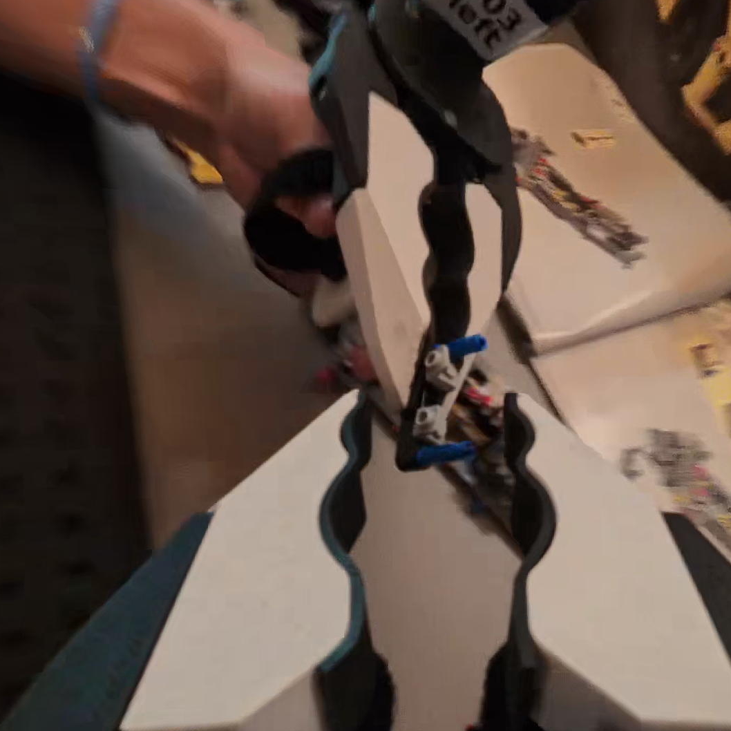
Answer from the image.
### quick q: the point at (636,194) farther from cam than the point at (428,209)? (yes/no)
Yes

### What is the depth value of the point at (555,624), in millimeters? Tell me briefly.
Maybe 66 millimeters.

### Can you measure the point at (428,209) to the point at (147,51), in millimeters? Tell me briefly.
It comes to 166 millimeters.

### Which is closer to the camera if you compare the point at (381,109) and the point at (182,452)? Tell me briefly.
It looks like the point at (381,109) is nearer.

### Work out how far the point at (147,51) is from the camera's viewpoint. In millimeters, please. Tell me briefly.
295 millimeters.

